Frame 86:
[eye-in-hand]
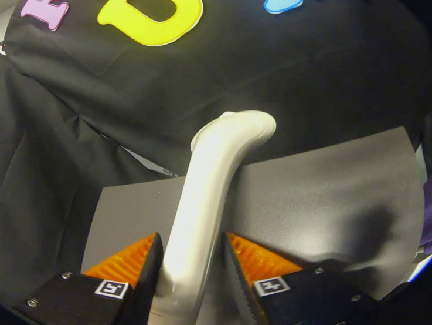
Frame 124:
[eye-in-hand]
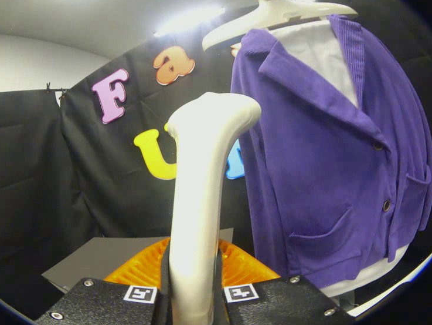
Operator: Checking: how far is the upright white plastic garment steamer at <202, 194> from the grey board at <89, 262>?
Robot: 57.2 centimetres
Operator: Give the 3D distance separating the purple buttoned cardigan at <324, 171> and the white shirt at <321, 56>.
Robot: 20.5 centimetres
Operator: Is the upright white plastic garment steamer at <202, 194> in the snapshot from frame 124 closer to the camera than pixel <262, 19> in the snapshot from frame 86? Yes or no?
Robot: yes
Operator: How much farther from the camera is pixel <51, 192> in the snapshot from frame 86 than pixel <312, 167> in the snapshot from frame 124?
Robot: 34.4 centimetres
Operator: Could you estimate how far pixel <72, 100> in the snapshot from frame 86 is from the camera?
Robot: 64.3 centimetres
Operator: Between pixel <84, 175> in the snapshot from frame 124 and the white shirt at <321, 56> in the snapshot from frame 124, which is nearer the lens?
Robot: the white shirt at <321, 56> in the snapshot from frame 124
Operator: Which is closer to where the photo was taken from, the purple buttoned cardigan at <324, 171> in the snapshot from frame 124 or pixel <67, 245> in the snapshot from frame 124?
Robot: the purple buttoned cardigan at <324, 171> in the snapshot from frame 124
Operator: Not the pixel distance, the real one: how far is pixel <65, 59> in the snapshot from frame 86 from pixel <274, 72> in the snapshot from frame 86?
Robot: 77.6 centimetres
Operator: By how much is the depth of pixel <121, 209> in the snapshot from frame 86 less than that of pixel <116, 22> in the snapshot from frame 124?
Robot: 95.1 centimetres
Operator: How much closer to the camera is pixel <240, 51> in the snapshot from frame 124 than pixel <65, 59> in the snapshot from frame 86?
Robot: 18.4 centimetres
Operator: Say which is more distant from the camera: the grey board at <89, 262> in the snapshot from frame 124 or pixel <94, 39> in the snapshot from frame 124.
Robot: pixel <94, 39> in the snapshot from frame 124
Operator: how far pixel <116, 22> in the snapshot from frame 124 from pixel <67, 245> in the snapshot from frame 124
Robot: 228.0 centimetres
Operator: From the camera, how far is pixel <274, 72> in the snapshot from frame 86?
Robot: 49.4 centimetres
